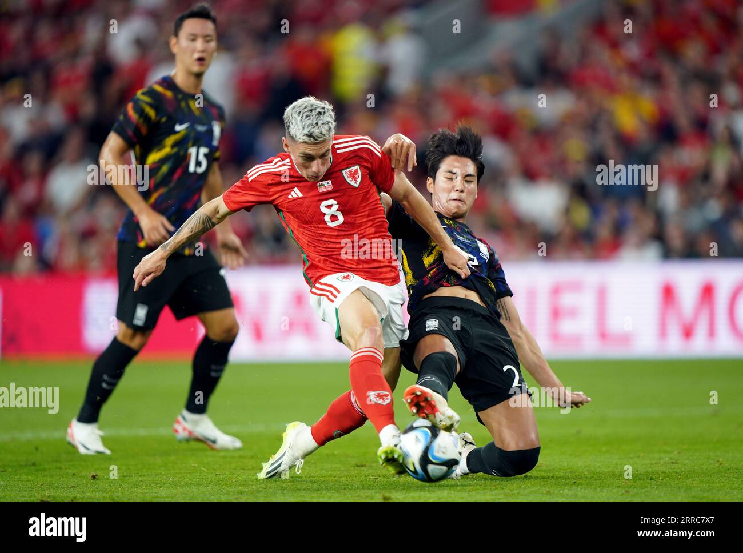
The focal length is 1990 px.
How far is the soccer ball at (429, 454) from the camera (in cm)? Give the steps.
Edges: (426, 420), (426, 483)
Physical size ≈ 27.5 cm
Size in pixels = 483 - 420 = 63 px
Distance = focal length * physical size / size in pixels = 1990 * 27.5 / 63 = 868.7 cm
